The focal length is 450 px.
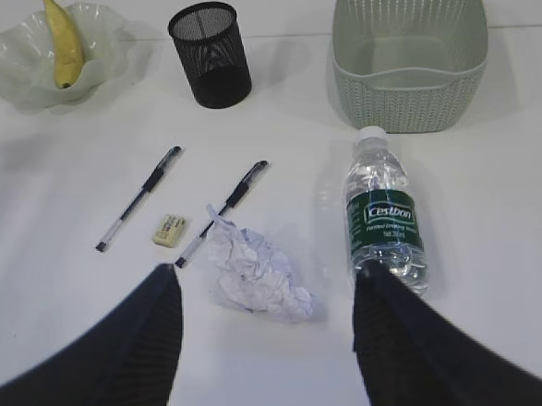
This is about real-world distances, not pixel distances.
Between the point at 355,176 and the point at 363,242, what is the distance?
0.257 feet

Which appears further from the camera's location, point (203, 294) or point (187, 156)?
point (187, 156)

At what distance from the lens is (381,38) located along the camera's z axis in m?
0.607

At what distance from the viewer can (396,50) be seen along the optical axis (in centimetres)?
59.0

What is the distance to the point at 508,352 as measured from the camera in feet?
1.174

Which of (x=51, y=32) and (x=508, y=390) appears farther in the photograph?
(x=51, y=32)

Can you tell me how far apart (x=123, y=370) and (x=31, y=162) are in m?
0.583

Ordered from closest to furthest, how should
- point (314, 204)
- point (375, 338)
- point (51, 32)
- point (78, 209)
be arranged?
point (375, 338) < point (314, 204) < point (78, 209) < point (51, 32)

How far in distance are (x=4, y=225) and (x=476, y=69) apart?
527 mm

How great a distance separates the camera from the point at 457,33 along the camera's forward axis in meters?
0.551

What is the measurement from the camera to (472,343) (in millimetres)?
82

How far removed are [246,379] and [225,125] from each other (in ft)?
1.000

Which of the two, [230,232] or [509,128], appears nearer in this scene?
[230,232]

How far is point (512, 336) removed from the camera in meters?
0.364

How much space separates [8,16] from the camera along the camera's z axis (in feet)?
2.730

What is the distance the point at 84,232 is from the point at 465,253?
386 mm

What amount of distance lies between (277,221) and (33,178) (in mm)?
320

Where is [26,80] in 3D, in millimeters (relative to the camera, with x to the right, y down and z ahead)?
(-377, -189, 693)

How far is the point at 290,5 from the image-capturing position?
0.698 meters

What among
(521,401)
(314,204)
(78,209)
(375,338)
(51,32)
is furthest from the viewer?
(51,32)

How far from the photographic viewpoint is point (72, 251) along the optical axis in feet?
1.589

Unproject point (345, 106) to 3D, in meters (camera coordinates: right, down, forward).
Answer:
(0.083, -0.107, 0.498)

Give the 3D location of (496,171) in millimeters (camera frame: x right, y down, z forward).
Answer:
(225, -32, 456)
